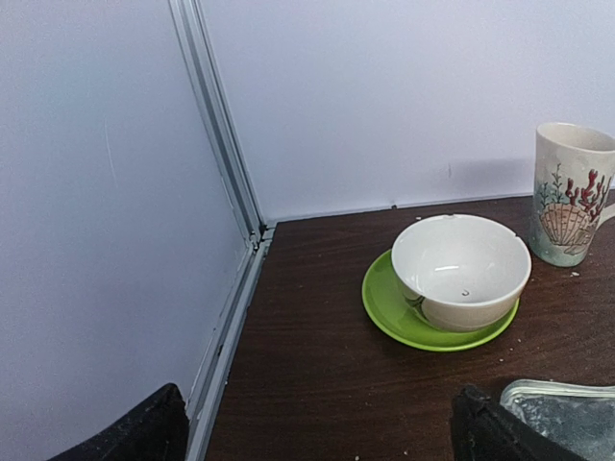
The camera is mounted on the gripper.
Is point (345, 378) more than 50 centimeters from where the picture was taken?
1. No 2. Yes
1
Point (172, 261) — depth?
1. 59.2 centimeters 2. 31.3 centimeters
2
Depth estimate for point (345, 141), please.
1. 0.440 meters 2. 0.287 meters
1
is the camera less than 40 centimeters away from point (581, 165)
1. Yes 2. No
1
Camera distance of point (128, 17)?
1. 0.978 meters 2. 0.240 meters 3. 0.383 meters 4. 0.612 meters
2
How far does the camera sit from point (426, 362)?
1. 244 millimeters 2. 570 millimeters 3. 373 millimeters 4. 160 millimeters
1
